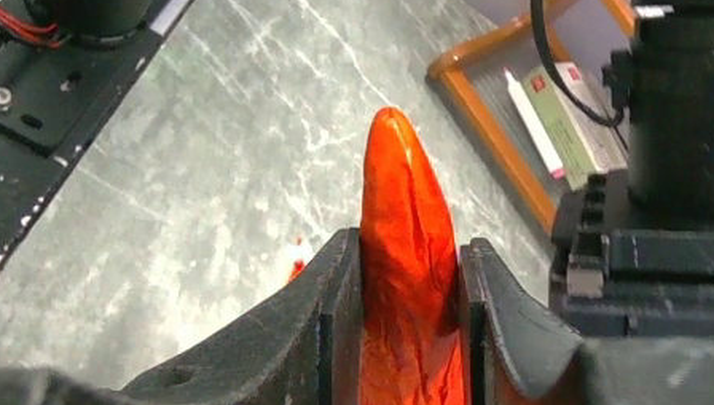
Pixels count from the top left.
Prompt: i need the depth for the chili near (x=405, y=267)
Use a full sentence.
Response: The chili near (x=405, y=267) is at a depth of 5.2 inches.

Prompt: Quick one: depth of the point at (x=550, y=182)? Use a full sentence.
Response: Relative to the camera, the point at (x=550, y=182) sits at a depth of 23.2 inches.

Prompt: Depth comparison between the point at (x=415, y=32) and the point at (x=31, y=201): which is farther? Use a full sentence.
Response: Seen from the camera, of the point at (x=415, y=32) and the point at (x=31, y=201) the further one is the point at (x=415, y=32).

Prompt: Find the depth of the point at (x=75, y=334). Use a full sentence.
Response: The point at (x=75, y=334) sits 14.4 inches from the camera.

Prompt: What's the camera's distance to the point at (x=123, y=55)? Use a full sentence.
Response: The distance from the camera to the point at (x=123, y=55) is 17.2 inches.

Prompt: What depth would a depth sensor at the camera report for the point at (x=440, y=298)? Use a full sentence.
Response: Relative to the camera, the point at (x=440, y=298) sits at a depth of 5.3 inches.

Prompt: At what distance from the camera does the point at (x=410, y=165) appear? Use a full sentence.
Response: The point at (x=410, y=165) appears at a camera distance of 5.2 inches.

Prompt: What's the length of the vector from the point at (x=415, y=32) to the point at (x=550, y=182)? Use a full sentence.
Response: The segment joining the point at (x=415, y=32) and the point at (x=550, y=182) has a length of 7.0 inches.

